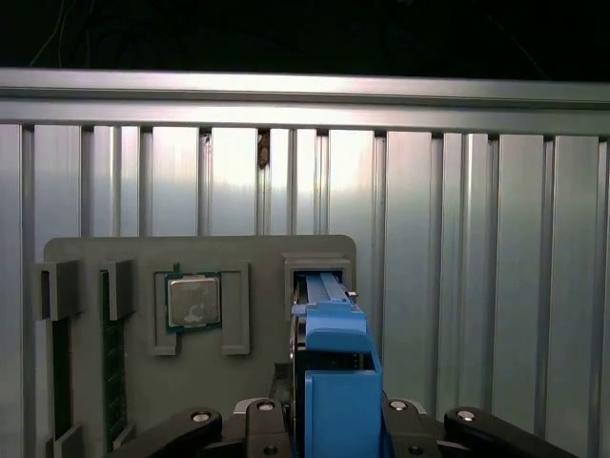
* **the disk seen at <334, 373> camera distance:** 10.6 cm
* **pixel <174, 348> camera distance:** 24.1 cm
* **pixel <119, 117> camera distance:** 25.3 cm
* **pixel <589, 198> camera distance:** 26.5 cm
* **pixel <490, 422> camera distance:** 10.3 cm
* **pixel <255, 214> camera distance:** 25.7 cm
